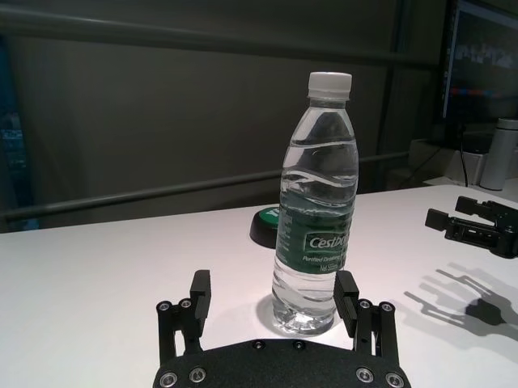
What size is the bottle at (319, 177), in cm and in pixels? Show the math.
Actual size: about 23.2 cm
Endpoints: (302, 333), (331, 73)
Apparent size = sqrt((331 - 302)^2 + (333 - 73)^2) = 262 px
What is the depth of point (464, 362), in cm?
26.9
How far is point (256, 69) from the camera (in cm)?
99.0
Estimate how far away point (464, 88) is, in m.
0.957
